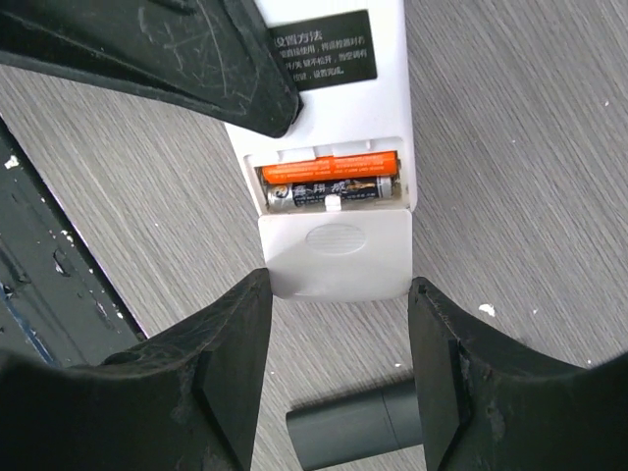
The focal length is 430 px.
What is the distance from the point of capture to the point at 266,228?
0.137m

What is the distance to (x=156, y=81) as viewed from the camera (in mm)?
106

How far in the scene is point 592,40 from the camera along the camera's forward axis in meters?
0.216

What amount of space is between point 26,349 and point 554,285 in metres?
0.331

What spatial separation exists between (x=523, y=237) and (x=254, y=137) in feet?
0.585

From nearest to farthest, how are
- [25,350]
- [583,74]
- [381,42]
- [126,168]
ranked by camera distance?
1. [381,42]
2. [583,74]
3. [126,168]
4. [25,350]

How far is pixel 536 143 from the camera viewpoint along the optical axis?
0.227 metres

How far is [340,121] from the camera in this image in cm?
11.7

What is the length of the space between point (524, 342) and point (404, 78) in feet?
0.641

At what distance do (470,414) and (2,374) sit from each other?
0.200ft

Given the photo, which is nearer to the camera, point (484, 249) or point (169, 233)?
point (484, 249)

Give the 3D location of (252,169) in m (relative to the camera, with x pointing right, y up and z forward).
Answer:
(-0.018, 0.020, 0.129)

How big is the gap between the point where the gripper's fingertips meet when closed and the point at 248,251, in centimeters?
12.1

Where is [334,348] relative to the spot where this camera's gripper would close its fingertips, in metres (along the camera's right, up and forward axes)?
(0.003, -0.052, 0.110)

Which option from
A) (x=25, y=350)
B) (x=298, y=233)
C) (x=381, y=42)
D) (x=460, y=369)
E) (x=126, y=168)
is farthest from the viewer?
(x=25, y=350)

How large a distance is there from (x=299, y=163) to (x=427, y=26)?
154 millimetres

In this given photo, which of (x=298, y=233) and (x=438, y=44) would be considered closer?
(x=298, y=233)

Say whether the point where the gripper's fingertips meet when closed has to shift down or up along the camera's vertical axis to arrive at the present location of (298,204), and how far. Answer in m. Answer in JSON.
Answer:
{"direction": "up", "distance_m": 0.027}

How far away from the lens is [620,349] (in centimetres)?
23.2

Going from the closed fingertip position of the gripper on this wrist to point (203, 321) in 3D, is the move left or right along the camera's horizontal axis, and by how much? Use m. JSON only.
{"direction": "left", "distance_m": 0.035}

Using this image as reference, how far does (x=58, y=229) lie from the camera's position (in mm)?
277

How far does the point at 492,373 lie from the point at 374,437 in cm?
21.2

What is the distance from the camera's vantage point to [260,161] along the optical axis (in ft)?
0.417

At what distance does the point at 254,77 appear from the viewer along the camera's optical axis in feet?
0.344

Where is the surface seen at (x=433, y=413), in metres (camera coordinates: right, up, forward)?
(0.028, -0.042, 0.098)

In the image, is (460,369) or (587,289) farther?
(587,289)

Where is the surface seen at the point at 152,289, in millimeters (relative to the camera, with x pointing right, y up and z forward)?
(-100, -34, 272)
